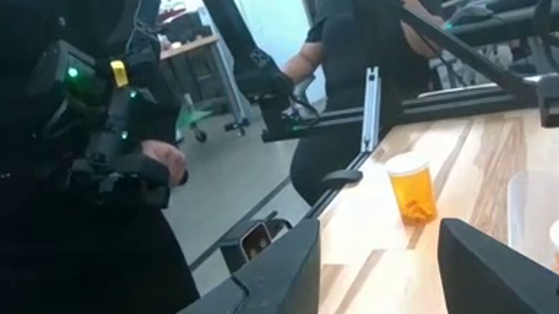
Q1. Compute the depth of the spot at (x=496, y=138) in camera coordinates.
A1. 62.0 centimeters

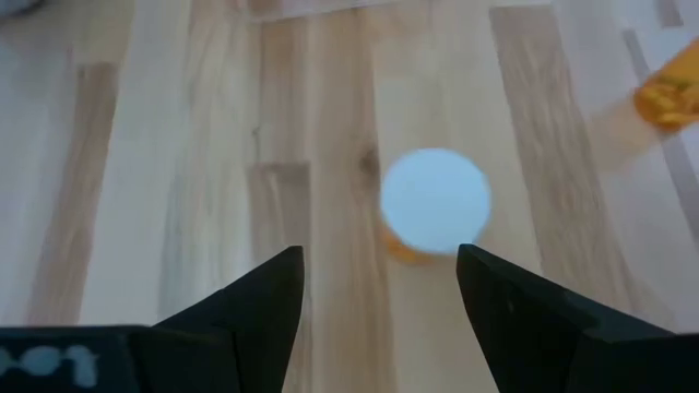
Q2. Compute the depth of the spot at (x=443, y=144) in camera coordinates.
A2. 23.5 centimeters

